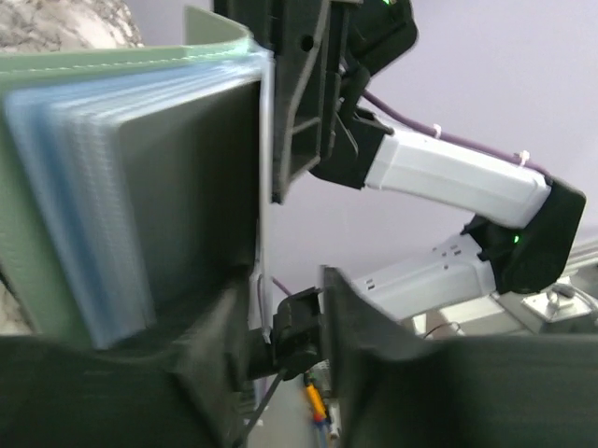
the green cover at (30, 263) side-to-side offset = left 53 mm
